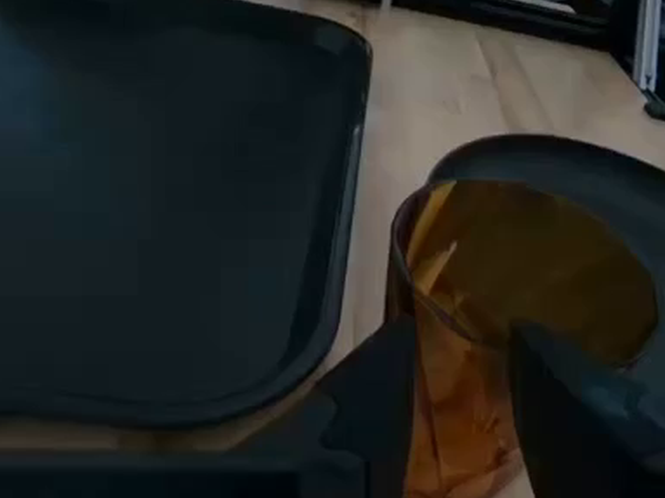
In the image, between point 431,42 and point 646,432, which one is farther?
point 431,42

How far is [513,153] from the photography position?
1.318ft

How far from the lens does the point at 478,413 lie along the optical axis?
5.94 inches

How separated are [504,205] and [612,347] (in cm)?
6.1

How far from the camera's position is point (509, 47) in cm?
66.0

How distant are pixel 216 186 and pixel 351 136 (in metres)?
0.10

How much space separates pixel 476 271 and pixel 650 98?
1.831 ft

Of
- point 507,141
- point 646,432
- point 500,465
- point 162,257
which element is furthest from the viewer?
point 507,141

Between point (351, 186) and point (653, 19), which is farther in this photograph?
point (653, 19)

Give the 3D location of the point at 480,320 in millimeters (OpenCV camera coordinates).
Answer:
(55, 27, 204)

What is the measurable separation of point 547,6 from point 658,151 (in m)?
0.33

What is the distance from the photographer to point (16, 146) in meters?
0.36

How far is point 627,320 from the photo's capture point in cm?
16.4

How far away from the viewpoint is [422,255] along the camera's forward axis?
190 mm

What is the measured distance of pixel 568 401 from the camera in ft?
0.23

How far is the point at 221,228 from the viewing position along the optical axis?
331 millimetres

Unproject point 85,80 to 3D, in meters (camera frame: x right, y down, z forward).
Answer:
(-0.175, -0.122, 0.436)

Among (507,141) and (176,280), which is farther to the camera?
(507,141)

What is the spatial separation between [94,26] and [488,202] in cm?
43.5

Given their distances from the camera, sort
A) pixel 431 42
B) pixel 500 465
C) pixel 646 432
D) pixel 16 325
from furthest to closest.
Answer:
pixel 431 42 > pixel 16 325 > pixel 500 465 > pixel 646 432

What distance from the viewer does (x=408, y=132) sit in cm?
45.9

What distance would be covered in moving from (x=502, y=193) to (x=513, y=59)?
1.659 ft

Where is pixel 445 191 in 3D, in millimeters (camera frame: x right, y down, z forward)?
(38, -19, 187)
